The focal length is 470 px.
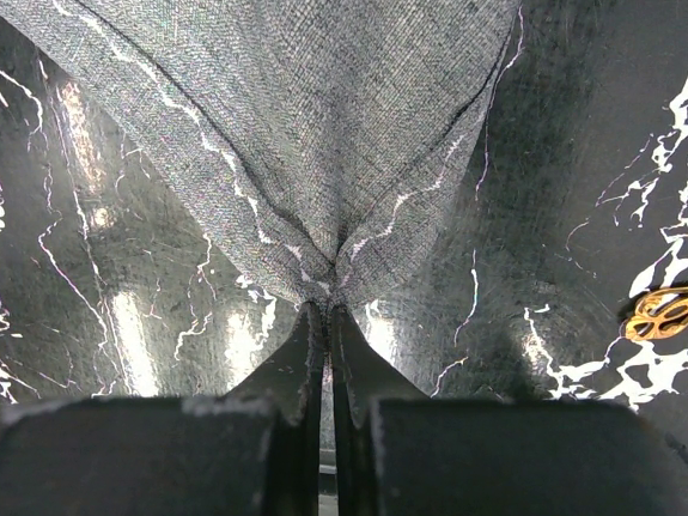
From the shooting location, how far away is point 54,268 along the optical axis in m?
0.229

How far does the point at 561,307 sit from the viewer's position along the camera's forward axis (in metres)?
0.207

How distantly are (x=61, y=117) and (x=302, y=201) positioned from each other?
4.50 inches

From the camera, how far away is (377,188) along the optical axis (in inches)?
5.97

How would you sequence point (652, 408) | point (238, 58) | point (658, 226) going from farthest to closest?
point (652, 408), point (658, 226), point (238, 58)

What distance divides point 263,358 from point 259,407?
0.706 ft

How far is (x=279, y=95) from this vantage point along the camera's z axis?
0.481 ft

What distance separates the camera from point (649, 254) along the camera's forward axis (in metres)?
0.189

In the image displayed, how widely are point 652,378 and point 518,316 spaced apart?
0.244 feet

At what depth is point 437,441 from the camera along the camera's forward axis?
0.033m

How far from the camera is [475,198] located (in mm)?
184

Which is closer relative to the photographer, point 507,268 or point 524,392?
point 507,268

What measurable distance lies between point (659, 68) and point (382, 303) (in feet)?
0.445

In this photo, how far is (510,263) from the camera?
0.198m

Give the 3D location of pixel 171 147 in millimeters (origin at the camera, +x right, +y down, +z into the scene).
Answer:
(-60, -38, 160)

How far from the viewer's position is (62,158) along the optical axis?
7.67 inches

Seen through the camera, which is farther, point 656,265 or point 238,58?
point 656,265

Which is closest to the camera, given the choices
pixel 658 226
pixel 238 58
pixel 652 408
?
pixel 238 58

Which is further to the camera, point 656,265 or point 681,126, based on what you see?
point 656,265

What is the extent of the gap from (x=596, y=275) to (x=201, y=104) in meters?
0.170

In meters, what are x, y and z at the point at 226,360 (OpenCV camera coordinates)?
(-0.063, 0.055, 0.250)

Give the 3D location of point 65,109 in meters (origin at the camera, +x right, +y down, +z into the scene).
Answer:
(-0.112, -0.059, 0.183)

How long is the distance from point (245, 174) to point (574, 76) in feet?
0.378
